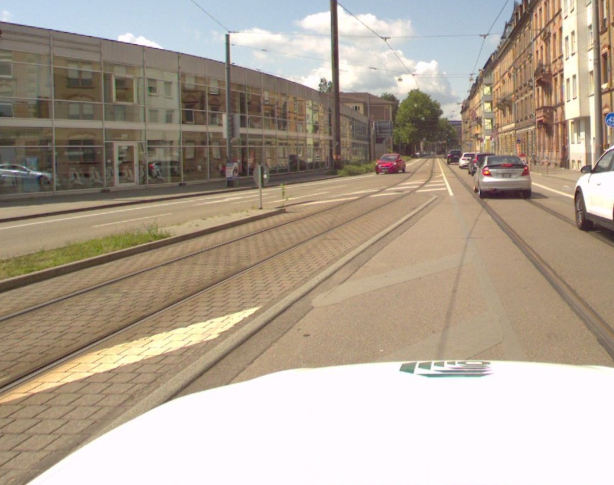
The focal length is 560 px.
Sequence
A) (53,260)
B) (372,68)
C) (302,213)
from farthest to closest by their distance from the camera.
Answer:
(372,68)
(302,213)
(53,260)

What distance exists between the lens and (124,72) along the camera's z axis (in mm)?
30358

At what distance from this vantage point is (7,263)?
9.78 metres

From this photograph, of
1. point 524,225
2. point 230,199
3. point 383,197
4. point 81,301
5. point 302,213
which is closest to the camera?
point 81,301

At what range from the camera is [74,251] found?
10.6 m

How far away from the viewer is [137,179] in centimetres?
3013

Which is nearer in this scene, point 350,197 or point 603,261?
point 603,261

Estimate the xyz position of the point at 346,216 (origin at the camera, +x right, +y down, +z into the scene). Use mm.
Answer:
(1051, -612, 13815)

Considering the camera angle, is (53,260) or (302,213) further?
(302,213)

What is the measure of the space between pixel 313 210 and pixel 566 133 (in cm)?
2745

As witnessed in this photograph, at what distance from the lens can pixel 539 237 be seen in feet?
30.4

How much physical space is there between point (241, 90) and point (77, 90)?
9.55m

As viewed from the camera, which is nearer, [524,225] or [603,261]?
[603,261]

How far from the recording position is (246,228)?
41.7ft

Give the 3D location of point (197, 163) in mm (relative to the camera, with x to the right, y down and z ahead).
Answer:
(-6773, -5274, 39051)

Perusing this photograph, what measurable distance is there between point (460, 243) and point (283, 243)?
10.1ft

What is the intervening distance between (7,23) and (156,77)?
7.87 m

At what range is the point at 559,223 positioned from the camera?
10.8 m

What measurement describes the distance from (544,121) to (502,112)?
34.2 meters

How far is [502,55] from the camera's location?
69.2 m

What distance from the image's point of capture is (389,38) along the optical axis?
1825cm

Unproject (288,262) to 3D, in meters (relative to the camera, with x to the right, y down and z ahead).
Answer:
(-0.18, 0.26, 8.43)

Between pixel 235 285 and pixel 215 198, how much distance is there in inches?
715
